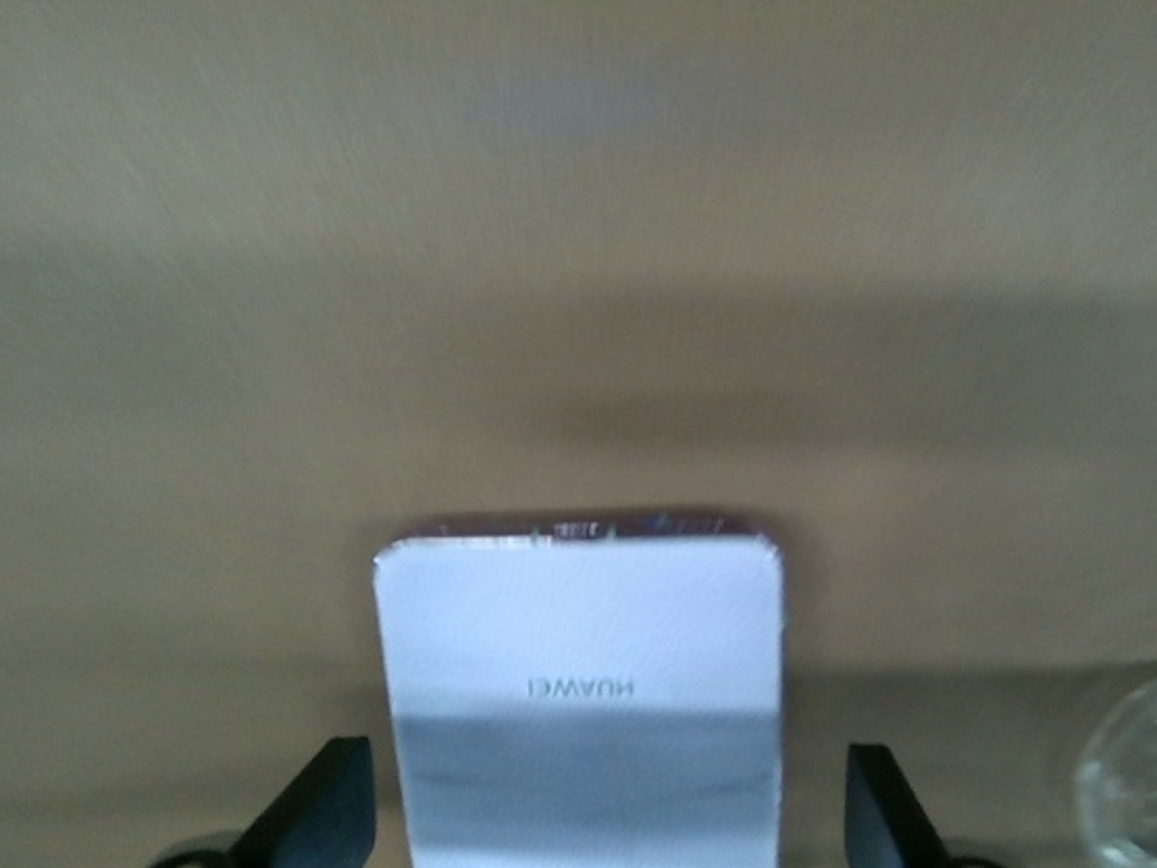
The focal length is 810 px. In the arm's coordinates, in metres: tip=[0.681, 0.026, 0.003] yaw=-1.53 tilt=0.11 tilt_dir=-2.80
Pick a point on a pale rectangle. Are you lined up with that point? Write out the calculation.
Pale rectangle: pixel (579, 727)
Spot straight below the gripper: (618, 762)
Offset right in the picture ≈ -0.007 m
Offset up in the picture ≈ 0.014 m
Picture right, in the arm's axes = (cos(yaw), sin(yaw)) = (cos(-1.53), sin(-1.53)) = (0.041, -0.999)
Picture up, in the arm's axes = (-sin(yaw), cos(yaw)) = (0.999, 0.041)
Move = offset right × picture right + offset up × picture up = -0.007 × (0.041, -0.999) + 0.014 × (0.999, 0.041) = (0.014, 0.008) m
New position = tip + move = (0.681, 0.026) + (0.014, 0.008) = (0.695, 0.034) m
Length of the move = √(0.014² + 0.008²) = 0.016 m
Lined up (within 0.02 m)? 0.016 < 0.02, so yes
